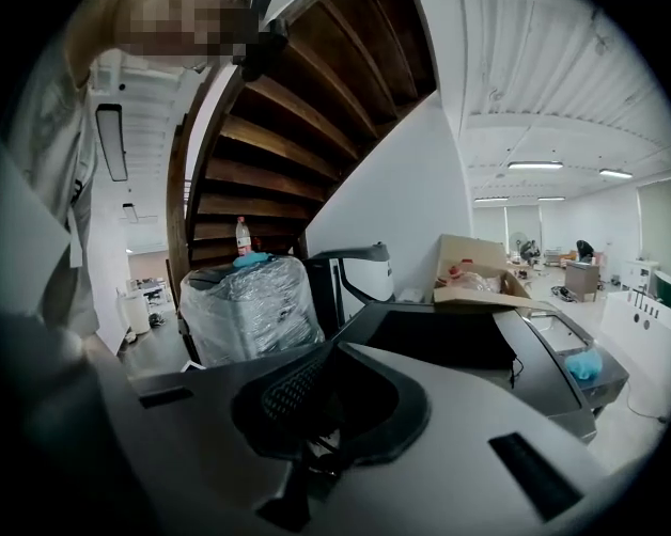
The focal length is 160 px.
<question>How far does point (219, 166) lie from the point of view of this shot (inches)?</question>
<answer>30.5 inches</answer>
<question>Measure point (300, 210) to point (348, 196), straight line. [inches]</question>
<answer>21.4 inches</answer>
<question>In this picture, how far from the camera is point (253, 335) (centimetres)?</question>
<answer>53.3 centimetres</answer>
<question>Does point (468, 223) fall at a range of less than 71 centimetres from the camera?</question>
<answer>no</answer>
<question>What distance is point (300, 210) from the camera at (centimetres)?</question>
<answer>168.9 centimetres</answer>
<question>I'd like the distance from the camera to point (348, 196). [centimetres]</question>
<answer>154.7 centimetres</answer>
